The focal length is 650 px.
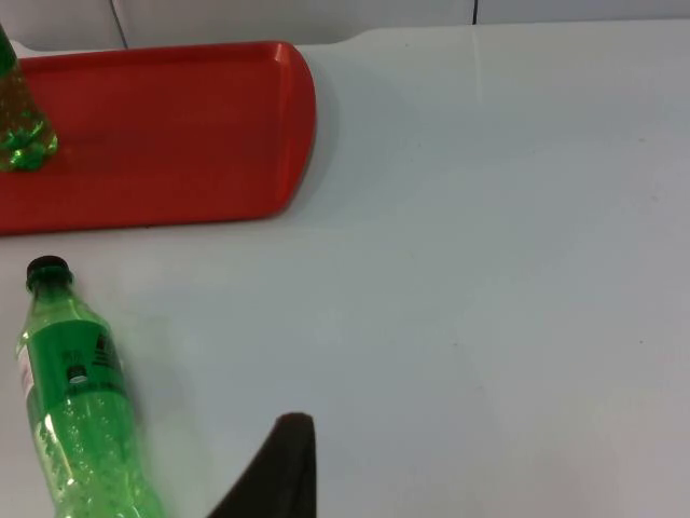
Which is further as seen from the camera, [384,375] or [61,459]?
[384,375]

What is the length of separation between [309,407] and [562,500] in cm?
16.4

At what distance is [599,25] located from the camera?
0.71 m

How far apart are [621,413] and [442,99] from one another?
35.2 cm

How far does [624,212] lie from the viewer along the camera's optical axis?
0.54m

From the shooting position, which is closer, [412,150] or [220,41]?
[412,150]

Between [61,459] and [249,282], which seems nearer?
[61,459]

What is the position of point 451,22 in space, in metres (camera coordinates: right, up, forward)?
(0.118, 0.281, 0.727)

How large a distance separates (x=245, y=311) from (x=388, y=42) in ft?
1.24

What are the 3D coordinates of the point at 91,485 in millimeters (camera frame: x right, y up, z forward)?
(-139, -114, 365)

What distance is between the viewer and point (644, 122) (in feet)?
1.99

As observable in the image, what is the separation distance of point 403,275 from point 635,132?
10.56 inches

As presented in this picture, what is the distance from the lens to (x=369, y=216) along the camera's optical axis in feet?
1.80

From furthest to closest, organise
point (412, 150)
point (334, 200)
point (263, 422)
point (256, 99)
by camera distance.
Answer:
point (256, 99), point (412, 150), point (334, 200), point (263, 422)

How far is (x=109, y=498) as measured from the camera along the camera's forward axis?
0.36m

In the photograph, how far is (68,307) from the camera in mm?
446

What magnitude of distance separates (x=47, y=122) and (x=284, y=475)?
2.001 ft

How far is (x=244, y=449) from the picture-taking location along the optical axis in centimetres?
42.2

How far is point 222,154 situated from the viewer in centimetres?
60.8

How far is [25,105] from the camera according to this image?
57.9 cm

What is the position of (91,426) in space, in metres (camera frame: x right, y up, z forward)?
(-0.145, -0.085, 0.380)

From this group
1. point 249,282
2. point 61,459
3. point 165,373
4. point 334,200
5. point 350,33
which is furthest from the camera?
point 350,33

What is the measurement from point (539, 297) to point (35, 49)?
0.65 m
